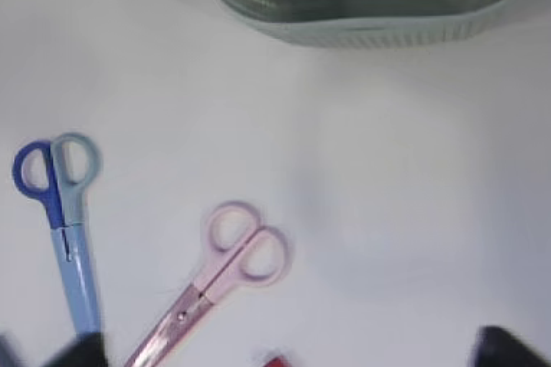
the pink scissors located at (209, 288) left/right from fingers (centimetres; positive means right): -4.1
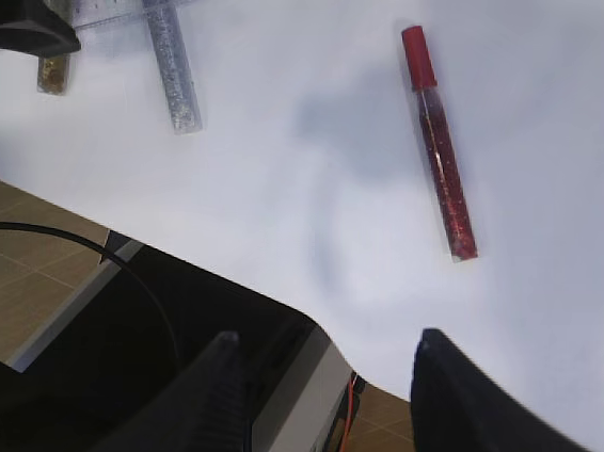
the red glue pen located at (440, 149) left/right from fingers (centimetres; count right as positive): 6.6
